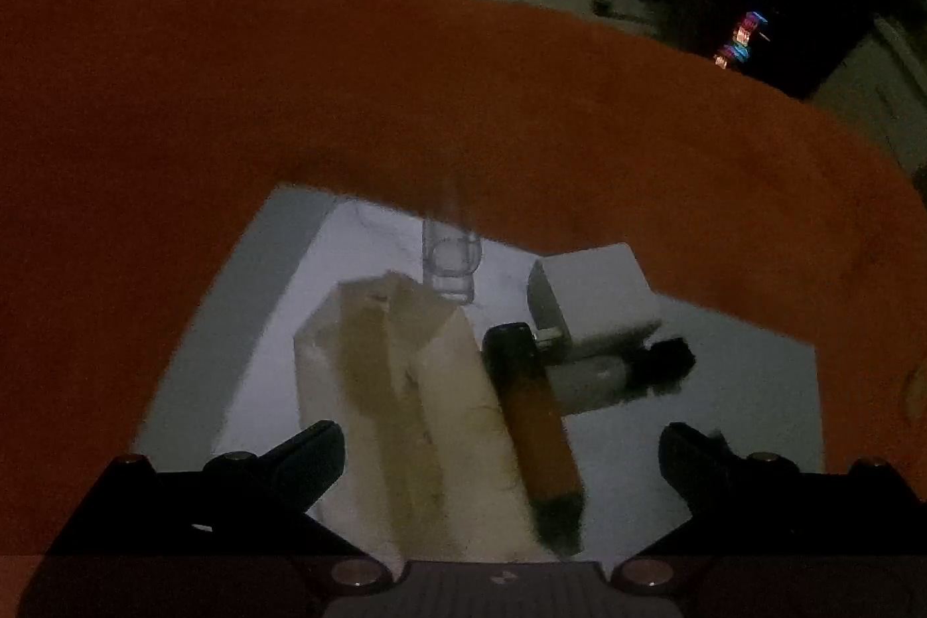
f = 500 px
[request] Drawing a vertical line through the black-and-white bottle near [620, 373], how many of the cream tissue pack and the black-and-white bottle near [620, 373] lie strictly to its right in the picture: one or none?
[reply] none
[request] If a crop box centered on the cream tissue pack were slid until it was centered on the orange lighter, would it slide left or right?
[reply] right
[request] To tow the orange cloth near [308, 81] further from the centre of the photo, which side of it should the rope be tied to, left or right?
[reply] left
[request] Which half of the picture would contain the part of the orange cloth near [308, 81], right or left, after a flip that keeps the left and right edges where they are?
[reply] left
